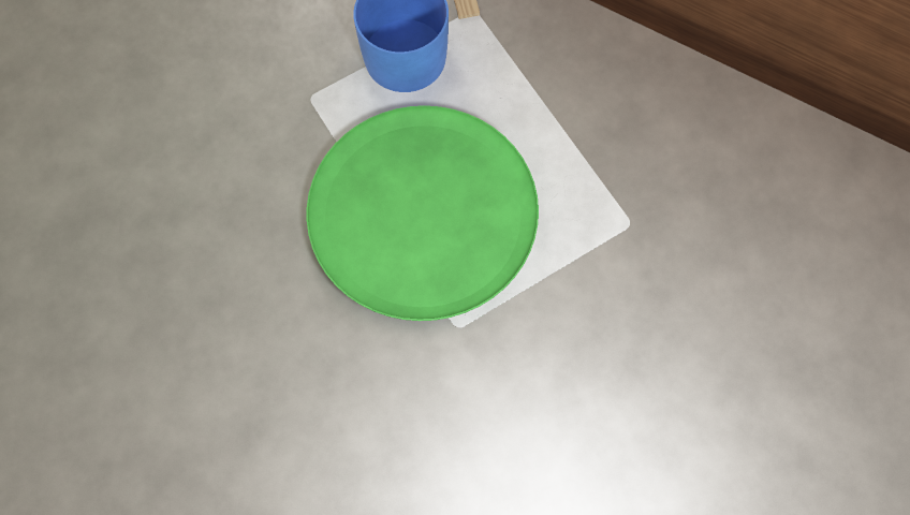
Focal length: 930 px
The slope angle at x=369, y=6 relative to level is 88 degrees.
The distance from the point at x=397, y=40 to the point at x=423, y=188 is 8.0 inches.
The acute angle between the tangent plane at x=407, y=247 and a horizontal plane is 0 degrees.
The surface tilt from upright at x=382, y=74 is 3 degrees.
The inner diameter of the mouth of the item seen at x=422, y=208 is 10.3 inches.
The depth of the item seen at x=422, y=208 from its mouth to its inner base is 0.6 inches.
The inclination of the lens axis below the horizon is 70 degrees.
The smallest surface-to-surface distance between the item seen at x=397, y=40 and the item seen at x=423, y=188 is 1.1 inches.
